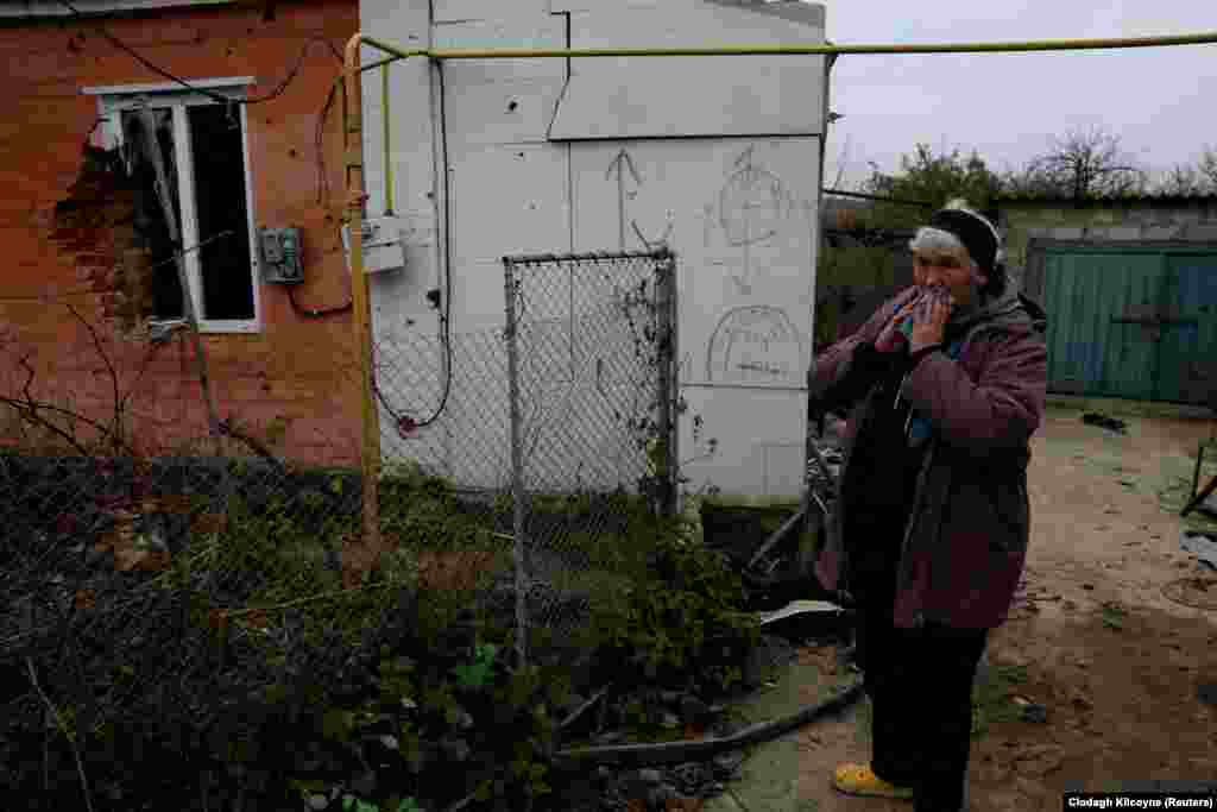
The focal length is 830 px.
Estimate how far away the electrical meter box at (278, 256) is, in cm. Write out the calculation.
Edge pixels: (281, 227), (281, 285)
True size ≈ 36.6 cm
Size in the image = 285 - 227 = 58 px
Distance from the camera = focal length · true size / size in the image = 830 · 36.6 / 58 = 523.8 cm
